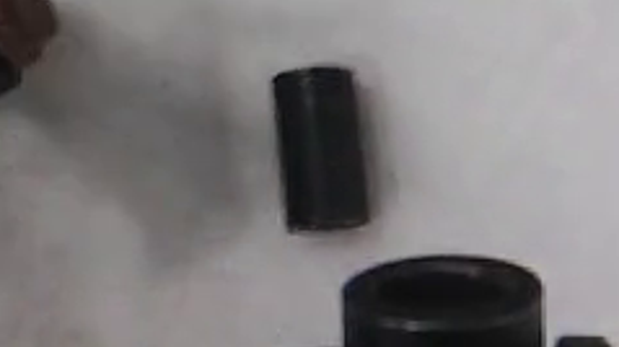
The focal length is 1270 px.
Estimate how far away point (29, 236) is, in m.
0.284
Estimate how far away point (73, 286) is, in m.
0.280
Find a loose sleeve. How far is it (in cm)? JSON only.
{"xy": [319, 148], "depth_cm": 25.8}
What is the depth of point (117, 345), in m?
0.277
